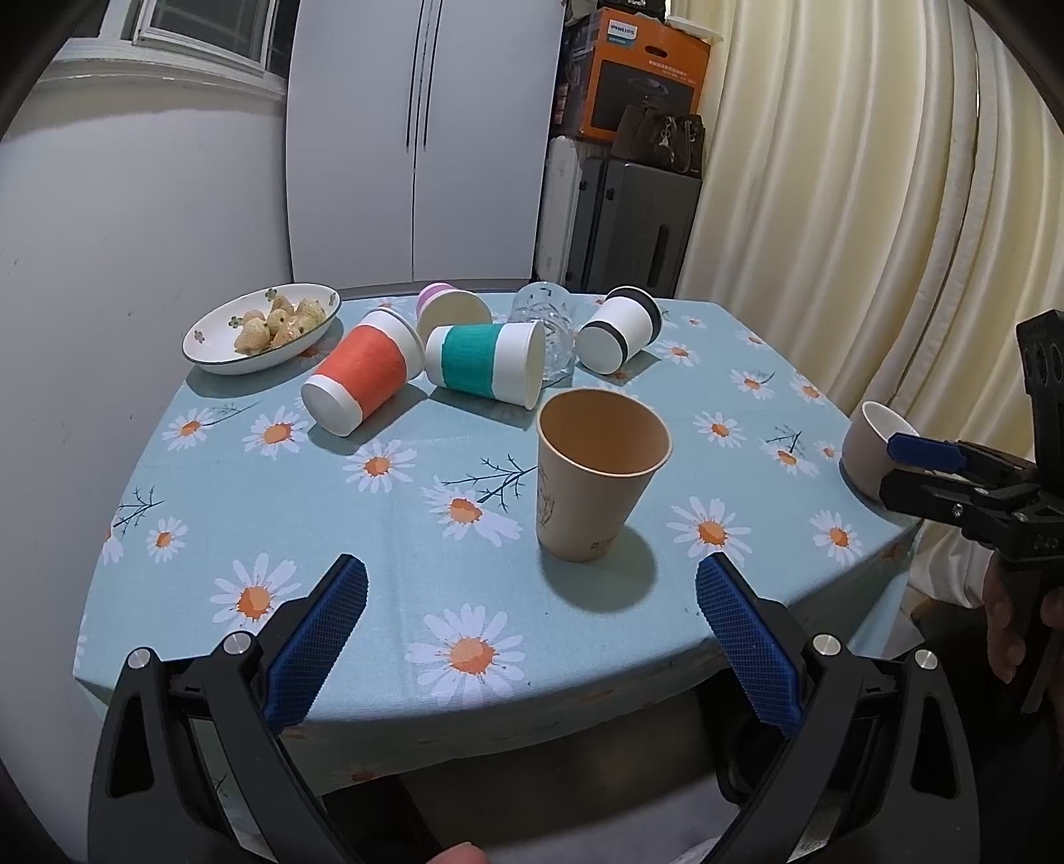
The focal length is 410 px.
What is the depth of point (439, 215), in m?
1.381
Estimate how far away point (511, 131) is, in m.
1.222
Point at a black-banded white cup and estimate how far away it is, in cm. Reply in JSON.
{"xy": [626, 322], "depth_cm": 39.5}
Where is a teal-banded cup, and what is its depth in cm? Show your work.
Pixel: (493, 361)
Edge pixels: (485, 323), (485, 397)
Span in the image = 397 - 323 = 74 px
Actual span: about 6.1 cm
Distance from the camera = focal length * actual span / span in the image = 410 * 6.1 / 74 = 33.8 cm
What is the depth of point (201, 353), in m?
0.354
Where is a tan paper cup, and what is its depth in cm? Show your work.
Pixel: (604, 445)
Edge pixels: (604, 553), (605, 390)
Span in the image = sqrt((605 - 604)^2 + (553 - 390)^2) = 163 px
Actual span: about 9.7 cm
Distance from the camera = focal length * actual span / span in the image = 410 * 9.7 / 163 = 24.4 cm
